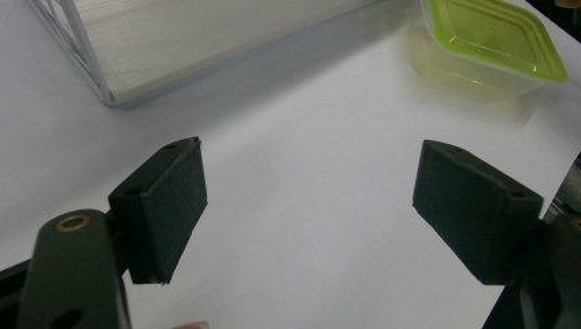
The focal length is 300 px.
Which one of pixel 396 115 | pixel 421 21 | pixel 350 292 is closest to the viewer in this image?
pixel 350 292

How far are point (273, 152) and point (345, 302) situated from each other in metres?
0.113

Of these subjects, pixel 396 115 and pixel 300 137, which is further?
pixel 396 115

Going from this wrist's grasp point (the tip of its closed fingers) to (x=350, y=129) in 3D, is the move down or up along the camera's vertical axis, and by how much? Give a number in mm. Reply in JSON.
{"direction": "up", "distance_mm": 32}

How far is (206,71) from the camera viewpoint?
9.40 inches

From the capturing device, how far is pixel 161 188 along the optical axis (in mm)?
77

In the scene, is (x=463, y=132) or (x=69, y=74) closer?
(x=69, y=74)

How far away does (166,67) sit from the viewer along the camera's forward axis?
215mm

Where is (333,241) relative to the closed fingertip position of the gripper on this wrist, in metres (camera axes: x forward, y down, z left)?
(0.094, 0.051, -0.020)

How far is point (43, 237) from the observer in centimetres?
6.3

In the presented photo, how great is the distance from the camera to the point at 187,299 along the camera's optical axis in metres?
0.166

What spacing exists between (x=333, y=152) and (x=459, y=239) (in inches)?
6.12

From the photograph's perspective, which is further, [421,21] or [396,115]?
[421,21]

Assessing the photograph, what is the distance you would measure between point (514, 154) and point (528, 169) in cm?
1.9

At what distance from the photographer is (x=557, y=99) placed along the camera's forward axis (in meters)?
0.369

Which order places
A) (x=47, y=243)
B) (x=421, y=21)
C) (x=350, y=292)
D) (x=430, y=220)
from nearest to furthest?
(x=47, y=243) < (x=430, y=220) < (x=350, y=292) < (x=421, y=21)

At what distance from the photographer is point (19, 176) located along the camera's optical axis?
0.170 meters

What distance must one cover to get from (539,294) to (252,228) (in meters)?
0.151

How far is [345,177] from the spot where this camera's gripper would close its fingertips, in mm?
125

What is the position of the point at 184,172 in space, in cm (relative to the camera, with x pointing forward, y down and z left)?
(9.0, 0.2, 3.2)

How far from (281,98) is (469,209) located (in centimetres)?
18.8

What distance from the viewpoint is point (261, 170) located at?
0.701 ft

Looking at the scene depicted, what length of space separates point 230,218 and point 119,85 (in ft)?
0.382

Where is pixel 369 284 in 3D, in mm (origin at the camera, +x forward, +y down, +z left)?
(199, 80, -53)

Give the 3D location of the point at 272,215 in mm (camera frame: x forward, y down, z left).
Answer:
(201, 35, 13)

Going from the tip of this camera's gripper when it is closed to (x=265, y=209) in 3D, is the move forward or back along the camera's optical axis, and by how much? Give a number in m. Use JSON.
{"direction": "forward", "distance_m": 0.090}

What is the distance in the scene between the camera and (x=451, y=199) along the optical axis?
90 millimetres
